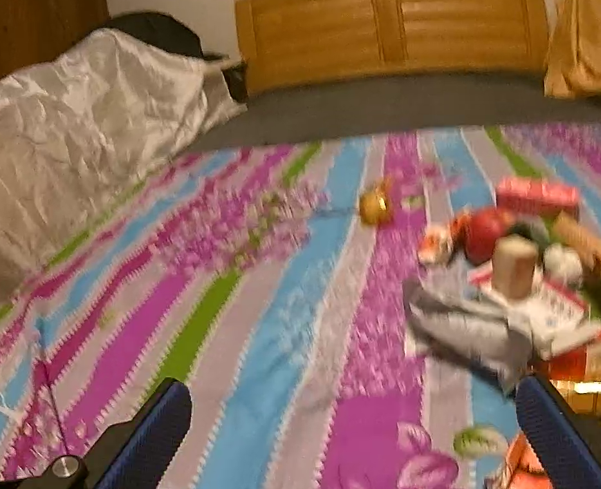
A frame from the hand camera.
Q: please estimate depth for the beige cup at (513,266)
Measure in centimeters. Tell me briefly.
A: 30.3 cm from the camera.
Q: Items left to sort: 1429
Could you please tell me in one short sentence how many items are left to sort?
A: There are 1429 items left to sort.
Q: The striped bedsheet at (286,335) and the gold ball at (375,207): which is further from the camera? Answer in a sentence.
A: The more distant is the gold ball.
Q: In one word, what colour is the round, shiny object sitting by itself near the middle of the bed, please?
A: Gold
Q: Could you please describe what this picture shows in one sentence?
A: A bed with a colourful striped and floral sheet has a cluster of small assorted items on its right side, with two gripper fingers visible at the bottom edge.
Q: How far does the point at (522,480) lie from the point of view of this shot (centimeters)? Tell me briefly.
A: Roughly 19.9 cm from the viewpoint.
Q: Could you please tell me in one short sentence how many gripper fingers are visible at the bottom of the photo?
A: There are two gripper fingers visible.
